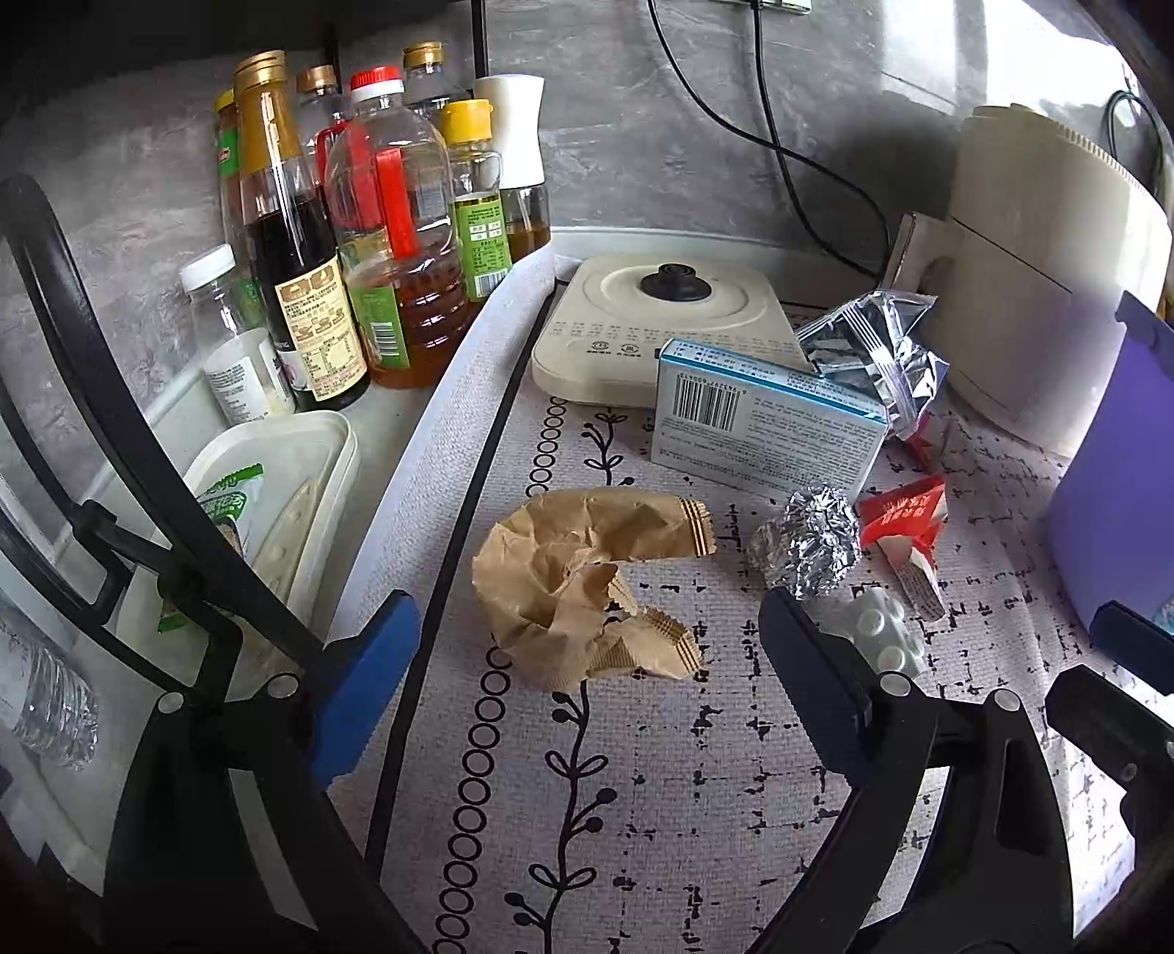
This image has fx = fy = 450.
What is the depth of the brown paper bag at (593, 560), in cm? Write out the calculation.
Real span ≈ 6.8 cm
Opposite edges: (589, 489), (600, 675)
Apparent span = √((600 - 589)² + (675 - 489)²) = 186 px
Depth = focal length × real span / apparent span = 450 × 6.8 / 186 = 16.5 cm
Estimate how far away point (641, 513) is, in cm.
16.1
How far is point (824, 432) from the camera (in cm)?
17.3
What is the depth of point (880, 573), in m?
0.177
